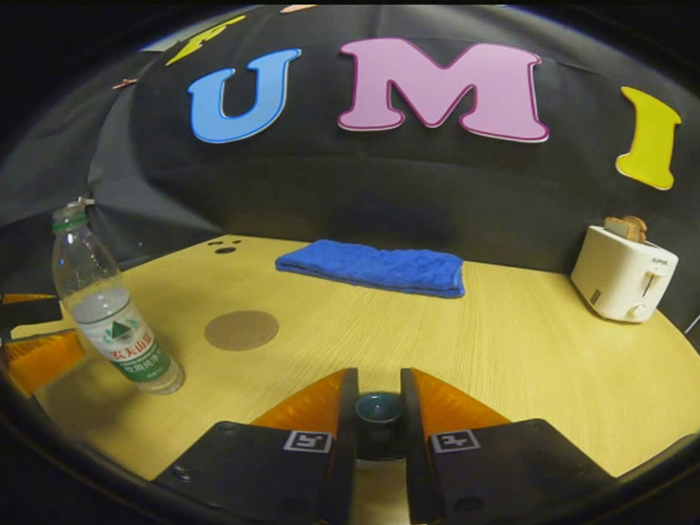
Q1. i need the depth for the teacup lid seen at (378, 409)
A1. The camera is 103 millimeters from the teacup lid seen at (378, 409).

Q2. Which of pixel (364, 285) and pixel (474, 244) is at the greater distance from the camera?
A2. Pixel (474, 244) is deeper.

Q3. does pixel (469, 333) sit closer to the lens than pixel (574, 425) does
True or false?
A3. False

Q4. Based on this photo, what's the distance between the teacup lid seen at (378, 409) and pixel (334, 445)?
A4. Best guess: 41 millimeters.

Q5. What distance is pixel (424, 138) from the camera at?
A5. It's about 444 millimeters away.

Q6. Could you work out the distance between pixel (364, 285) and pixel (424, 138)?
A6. ~323 millimeters

